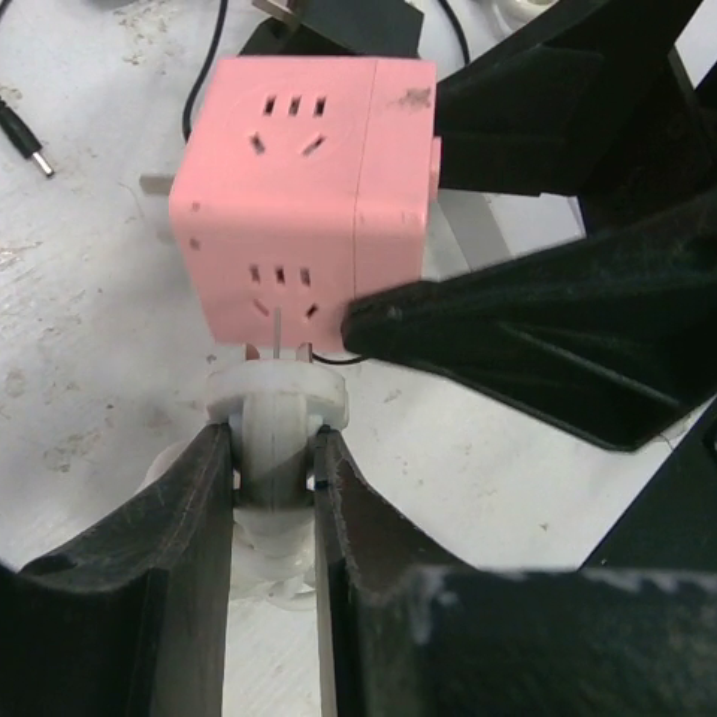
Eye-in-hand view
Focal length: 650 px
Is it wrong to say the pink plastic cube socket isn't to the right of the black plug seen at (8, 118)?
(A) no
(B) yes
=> B
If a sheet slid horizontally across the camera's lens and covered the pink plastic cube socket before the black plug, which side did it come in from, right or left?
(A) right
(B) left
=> A
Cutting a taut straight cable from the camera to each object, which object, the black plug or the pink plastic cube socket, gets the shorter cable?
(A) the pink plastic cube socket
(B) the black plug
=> A
